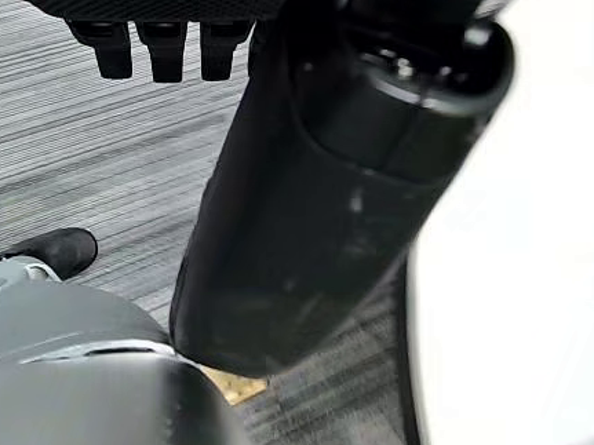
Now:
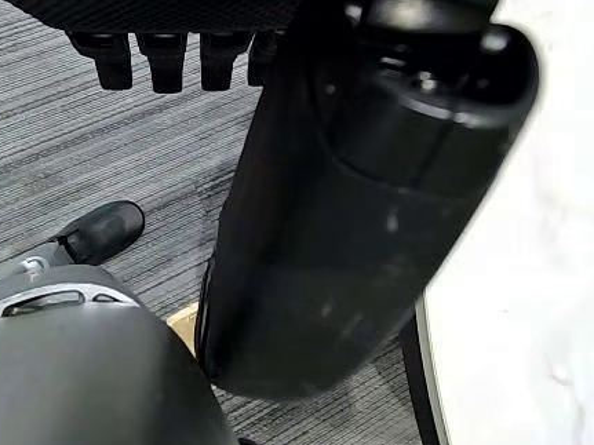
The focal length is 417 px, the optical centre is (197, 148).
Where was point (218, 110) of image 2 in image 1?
hidden
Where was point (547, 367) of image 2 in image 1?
[553, 416]
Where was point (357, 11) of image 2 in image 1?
on the gripper
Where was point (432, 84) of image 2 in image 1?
on the gripper
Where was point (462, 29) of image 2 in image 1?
on the gripper
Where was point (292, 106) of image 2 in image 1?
on the gripper
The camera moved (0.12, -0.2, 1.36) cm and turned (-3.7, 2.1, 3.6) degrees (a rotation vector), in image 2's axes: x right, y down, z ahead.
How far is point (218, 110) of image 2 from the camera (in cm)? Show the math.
In image 1: hidden, so can't triangulate
Depth ≈ 65.5 cm
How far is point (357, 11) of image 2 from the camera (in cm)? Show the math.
In image 1: it moves with the camera, so can't triangulate
Depth ≈ 4.9 cm
